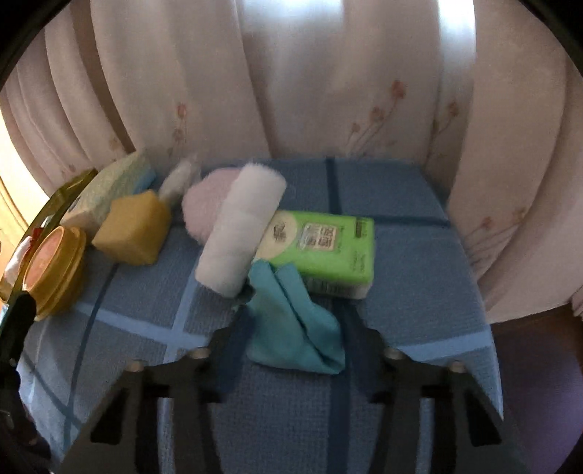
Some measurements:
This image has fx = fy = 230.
Q: Guess how far the rolled white towel at 241,234 is from the lens. Use m.
A: 0.129
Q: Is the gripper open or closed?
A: Open, fingers apart
Q: Give the depth of the green tissue pack at 329,245 relative to the camera. Use m.
A: 0.129
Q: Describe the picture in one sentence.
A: Dark gripper fingers reach toward a teal cloth on a blue surface with lighter lines, with a green block, a white rounded object, a pink puffy item and a tan block behind it, and a pale patterned curtain in the background.
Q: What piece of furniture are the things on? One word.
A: Table
Q: From where this photo was taken, how far away is the folded teal cloth at 292,329 in m?
A: 0.105
